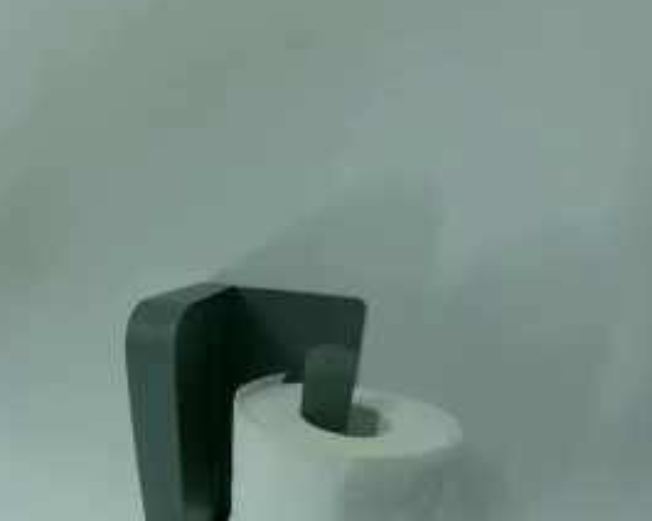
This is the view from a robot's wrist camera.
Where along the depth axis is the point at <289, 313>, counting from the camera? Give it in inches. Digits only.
8.3
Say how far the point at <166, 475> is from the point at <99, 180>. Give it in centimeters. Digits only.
18.0
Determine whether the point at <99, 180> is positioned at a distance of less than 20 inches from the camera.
Yes
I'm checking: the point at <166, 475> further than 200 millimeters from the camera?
No
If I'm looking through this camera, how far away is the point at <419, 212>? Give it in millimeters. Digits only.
213
